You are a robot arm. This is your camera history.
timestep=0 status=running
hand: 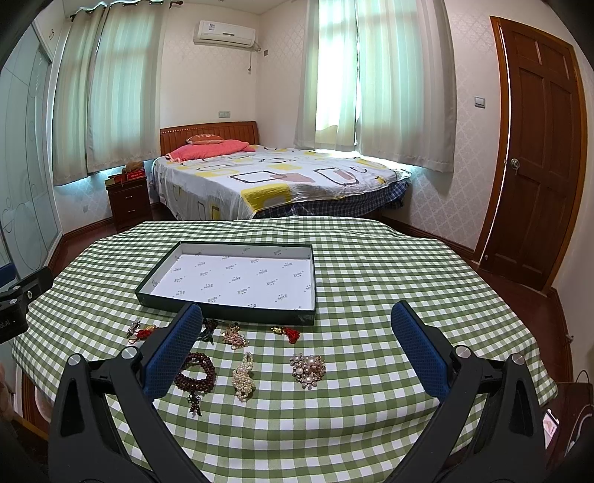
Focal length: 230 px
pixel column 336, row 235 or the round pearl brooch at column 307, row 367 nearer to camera The round pearl brooch at column 307, row 367
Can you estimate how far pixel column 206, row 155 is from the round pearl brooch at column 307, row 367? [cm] Around 227 cm
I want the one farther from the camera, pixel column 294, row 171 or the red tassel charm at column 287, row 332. Pixel column 294, row 171
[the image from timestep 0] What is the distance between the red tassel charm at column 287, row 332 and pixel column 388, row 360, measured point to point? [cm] Around 16 cm
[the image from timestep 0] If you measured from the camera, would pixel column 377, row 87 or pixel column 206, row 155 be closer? Pixel column 377, row 87
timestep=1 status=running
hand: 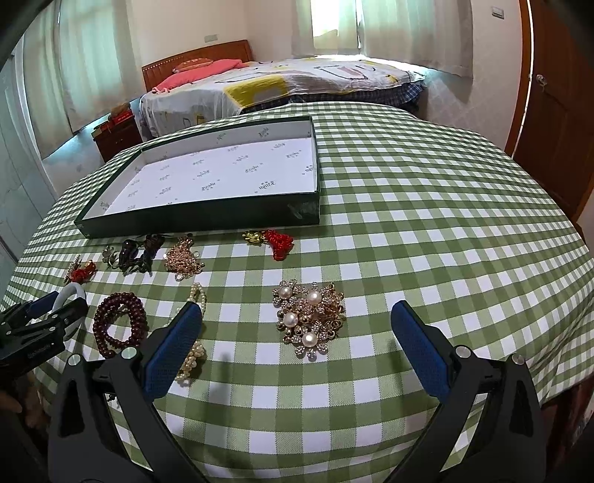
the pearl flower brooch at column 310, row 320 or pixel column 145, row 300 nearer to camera The pearl flower brooch at column 310, row 320
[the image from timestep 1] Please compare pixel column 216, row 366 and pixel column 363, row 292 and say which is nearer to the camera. Pixel column 216, row 366
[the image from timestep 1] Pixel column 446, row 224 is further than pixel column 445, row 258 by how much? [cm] Around 3 cm
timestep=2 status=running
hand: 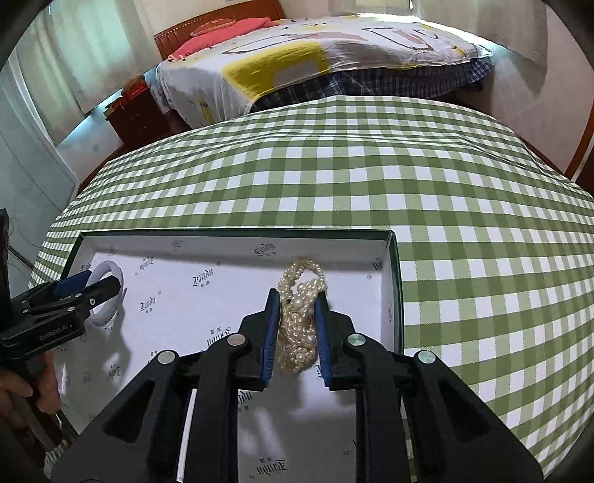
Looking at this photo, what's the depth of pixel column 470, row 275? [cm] Around 12 cm
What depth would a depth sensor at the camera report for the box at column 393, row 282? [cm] Around 10 cm
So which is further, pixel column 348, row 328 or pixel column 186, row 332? Pixel column 186, row 332
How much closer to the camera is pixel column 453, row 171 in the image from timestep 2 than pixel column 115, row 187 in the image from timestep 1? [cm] 12 cm
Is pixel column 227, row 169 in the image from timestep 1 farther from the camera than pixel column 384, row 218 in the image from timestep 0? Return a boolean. False
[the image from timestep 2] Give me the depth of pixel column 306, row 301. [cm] Around 11 cm
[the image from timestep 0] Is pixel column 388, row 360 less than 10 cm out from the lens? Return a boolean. False
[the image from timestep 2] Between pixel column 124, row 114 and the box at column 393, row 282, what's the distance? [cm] Around 221 cm
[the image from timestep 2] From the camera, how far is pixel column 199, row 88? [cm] Around 45 cm
